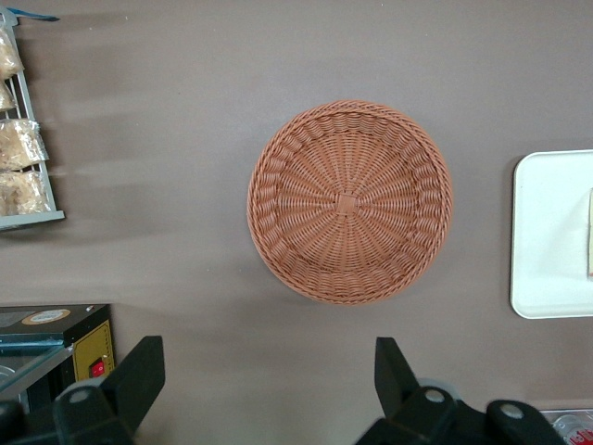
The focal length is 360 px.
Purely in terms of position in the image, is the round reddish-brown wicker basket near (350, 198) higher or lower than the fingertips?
higher
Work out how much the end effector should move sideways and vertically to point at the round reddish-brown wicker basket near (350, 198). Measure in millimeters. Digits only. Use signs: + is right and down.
[94, -30]
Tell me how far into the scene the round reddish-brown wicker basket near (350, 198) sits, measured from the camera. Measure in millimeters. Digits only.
558
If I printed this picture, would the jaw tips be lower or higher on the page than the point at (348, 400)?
higher
